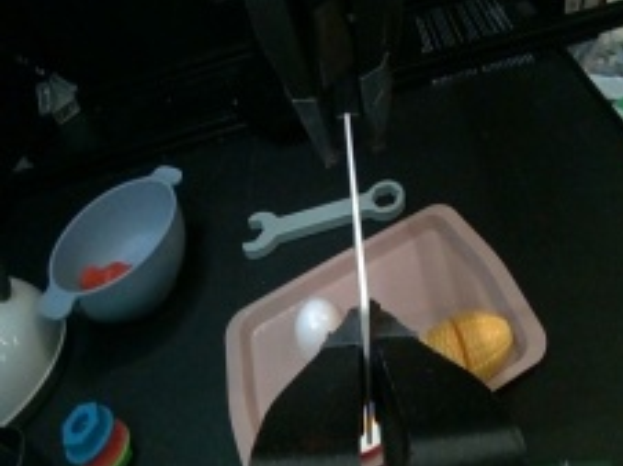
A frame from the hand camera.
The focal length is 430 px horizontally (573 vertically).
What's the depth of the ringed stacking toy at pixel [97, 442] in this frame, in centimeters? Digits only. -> 30.4
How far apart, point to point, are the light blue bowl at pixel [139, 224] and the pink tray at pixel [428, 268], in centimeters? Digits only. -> 30.1
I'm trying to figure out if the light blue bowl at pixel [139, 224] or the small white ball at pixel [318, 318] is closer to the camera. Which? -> small white ball
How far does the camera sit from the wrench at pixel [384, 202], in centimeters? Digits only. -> 44.4
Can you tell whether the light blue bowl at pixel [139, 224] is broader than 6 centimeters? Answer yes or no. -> yes
